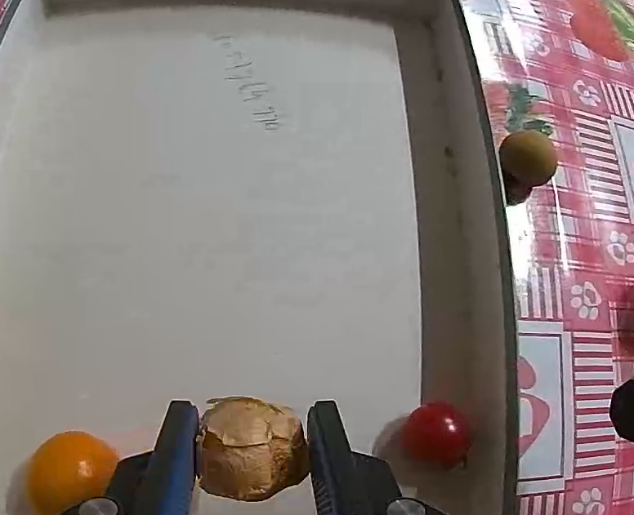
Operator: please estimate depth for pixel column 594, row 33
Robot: 27.8 cm
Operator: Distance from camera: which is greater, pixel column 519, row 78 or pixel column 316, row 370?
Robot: pixel column 519, row 78
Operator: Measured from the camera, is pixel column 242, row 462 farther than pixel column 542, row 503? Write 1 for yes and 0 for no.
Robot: 0
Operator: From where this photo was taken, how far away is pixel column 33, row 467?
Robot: 13.4 cm
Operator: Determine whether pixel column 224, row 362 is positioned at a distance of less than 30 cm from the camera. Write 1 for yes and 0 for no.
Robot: 1
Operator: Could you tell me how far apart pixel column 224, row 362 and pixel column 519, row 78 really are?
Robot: 21.3 cm
